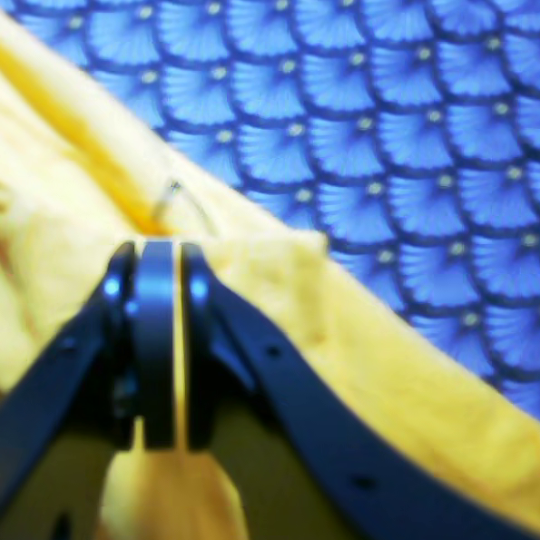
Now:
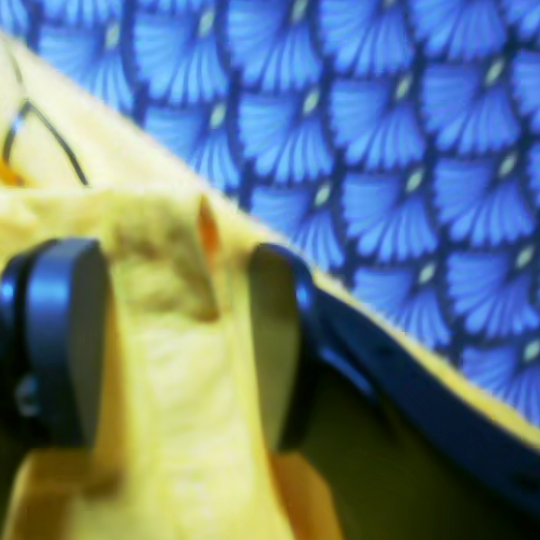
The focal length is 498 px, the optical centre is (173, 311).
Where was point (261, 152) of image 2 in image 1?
[338, 221]
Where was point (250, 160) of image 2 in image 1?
[329, 225]
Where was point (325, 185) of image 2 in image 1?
[386, 248]
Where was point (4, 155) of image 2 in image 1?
[154, 215]
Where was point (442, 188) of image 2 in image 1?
[479, 253]
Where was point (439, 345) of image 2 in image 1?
[485, 375]
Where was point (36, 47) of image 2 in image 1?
[166, 139]
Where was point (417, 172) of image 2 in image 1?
[459, 242]
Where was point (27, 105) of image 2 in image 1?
[175, 184]
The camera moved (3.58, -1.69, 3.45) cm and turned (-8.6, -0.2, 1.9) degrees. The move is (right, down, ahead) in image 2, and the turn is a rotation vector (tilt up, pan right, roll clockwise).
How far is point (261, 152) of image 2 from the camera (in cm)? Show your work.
Match in image 1: (338, 221)
Lens distortion: small
With the camera's turn undone = (338, 221) rotated by (8.6, 0.2, -1.9) degrees = (342, 135)
Shift in x = 342 - 261 = 81 px
Pixels from centre = 342 - 173 = 169 px
Depth = (focal length * move right - pixels from centre * move ahead) / shift = (498 * 3.58 - 169 * 3.45) / 81 = (1782.84 - 583.05) / 81 = 1199.79 / 81 = 14.8 cm
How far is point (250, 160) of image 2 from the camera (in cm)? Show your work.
Match in image 1: (329, 225)
Lens distortion: small
With the camera's turn undone = (329, 225) rotated by (8.6, 0.2, -1.9) degrees = (333, 140)
Shift in x = 333 - 250 = 83 px
Pixels from centre = 333 - 173 = 160 px
Depth = (focal length * move right - pixels from centre * move ahead) / shift = (498 * 3.58 - 160 * 3.45) / 83 = (1782.84 - 552) / 83 = 1230.84 / 83 = 14.8 cm
